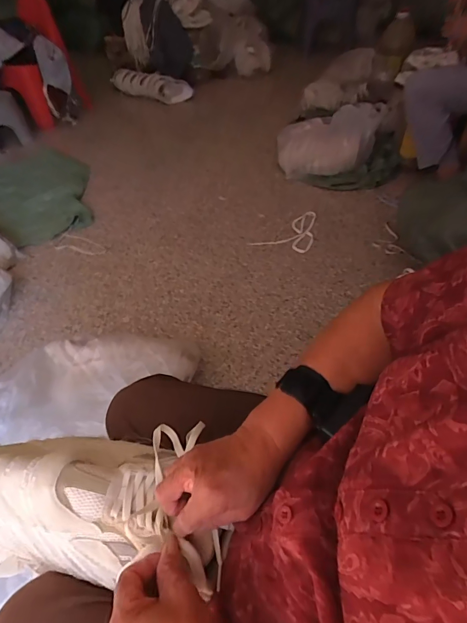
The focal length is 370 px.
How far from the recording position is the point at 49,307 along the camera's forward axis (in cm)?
128.3

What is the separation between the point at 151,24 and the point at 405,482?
2861mm

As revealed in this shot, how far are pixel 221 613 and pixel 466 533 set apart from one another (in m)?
0.245

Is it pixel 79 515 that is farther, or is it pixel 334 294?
pixel 334 294

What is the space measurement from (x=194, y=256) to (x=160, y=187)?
491 millimetres

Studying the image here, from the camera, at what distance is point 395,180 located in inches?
57.48

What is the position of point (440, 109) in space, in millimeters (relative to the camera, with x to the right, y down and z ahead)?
(674, -657, 1203)

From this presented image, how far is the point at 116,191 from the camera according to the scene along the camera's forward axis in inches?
64.59

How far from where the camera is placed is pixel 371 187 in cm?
146.1

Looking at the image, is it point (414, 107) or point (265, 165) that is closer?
point (414, 107)

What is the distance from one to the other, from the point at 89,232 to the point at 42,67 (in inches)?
52.64

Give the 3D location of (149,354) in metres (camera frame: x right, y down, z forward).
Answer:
(-0.211, 0.107, 0.921)

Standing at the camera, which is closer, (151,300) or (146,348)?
(146,348)

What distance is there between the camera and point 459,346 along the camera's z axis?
0.795ft

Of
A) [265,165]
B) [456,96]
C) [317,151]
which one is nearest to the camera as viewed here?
[456,96]

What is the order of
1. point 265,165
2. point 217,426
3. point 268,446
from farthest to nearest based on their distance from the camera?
1. point 265,165
2. point 217,426
3. point 268,446

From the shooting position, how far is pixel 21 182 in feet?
5.583

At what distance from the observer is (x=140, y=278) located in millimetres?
1315

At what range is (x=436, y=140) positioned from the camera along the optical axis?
50.27 inches

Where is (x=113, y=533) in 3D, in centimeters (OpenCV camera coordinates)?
(-11.9, 22.0, 36.6)

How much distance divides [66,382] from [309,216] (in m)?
1.015

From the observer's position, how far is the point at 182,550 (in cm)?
33.7

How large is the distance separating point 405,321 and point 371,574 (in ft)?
0.679
